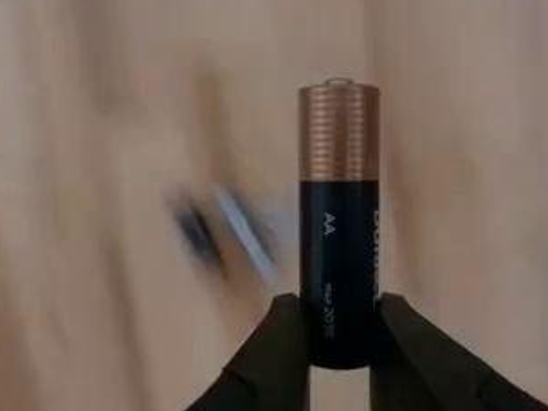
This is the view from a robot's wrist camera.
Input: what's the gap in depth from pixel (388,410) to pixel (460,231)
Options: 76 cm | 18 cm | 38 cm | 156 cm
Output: 18 cm
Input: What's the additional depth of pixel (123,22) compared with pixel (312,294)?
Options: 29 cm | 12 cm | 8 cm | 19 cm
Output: 19 cm
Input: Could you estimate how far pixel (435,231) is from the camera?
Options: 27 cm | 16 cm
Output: 27 cm
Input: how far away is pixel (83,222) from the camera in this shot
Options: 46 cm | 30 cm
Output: 30 cm
